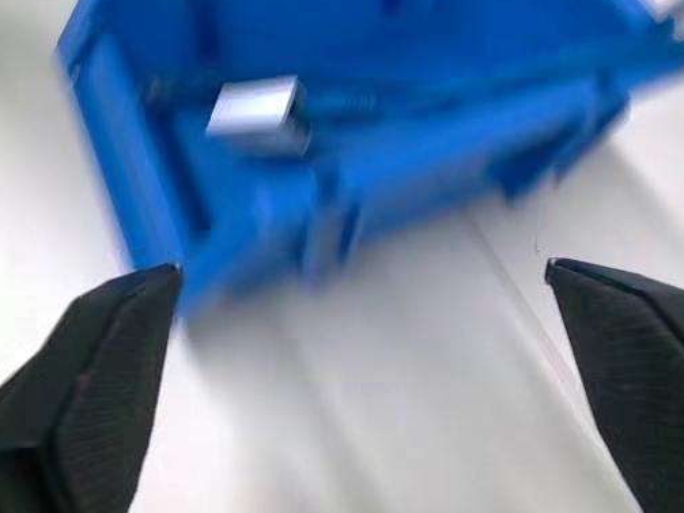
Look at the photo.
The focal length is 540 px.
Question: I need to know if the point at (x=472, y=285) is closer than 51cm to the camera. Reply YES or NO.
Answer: YES.

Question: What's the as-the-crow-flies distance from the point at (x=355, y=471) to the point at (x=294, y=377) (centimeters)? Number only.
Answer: 3.8

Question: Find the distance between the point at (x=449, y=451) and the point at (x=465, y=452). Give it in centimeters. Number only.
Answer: 0.6

